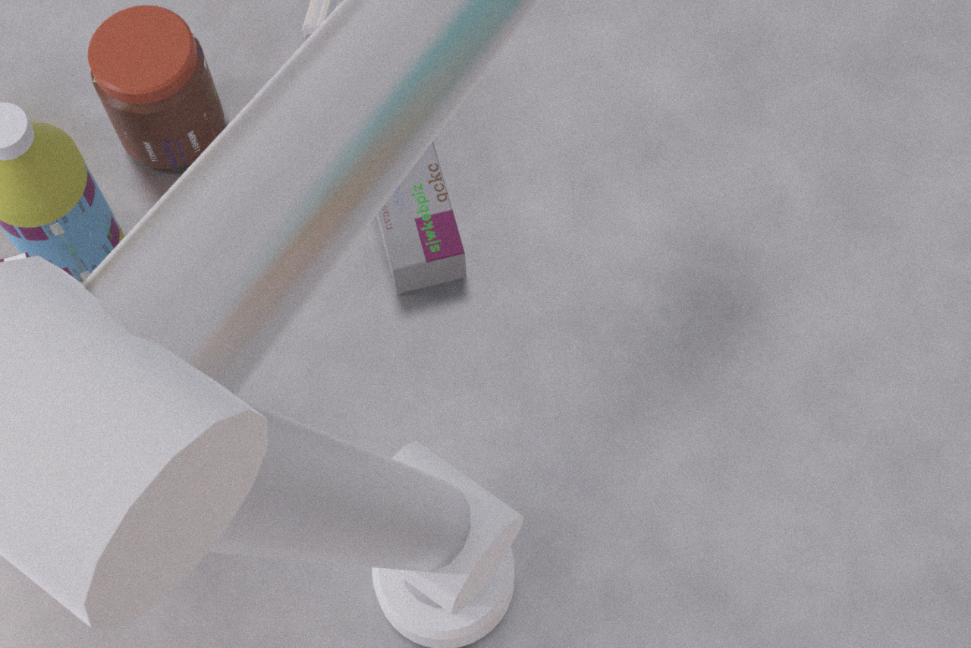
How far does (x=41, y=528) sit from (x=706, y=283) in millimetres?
668

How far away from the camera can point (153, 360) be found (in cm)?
33.5

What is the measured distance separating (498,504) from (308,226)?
1.246 ft

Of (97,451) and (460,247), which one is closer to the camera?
(97,451)

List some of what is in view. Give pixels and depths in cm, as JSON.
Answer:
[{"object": "bottle", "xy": [51, 196], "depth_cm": 84.0}]

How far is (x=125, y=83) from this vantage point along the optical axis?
89.1cm

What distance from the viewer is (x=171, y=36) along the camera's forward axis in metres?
0.905

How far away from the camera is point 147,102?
2.953ft

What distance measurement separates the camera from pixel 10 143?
0.805m

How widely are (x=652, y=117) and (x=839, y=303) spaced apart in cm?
18.1

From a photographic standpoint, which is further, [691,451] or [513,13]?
[691,451]

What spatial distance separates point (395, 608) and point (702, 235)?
1.054 feet

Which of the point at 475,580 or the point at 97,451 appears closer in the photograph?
the point at 97,451

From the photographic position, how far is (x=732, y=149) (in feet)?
3.200

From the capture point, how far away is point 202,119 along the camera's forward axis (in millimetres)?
943

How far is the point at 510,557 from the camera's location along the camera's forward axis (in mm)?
832

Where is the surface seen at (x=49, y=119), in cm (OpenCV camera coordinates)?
(-30.1, -14.1, 99.4)

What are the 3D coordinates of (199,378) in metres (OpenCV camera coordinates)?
(-0.067, 0.013, 0.338)
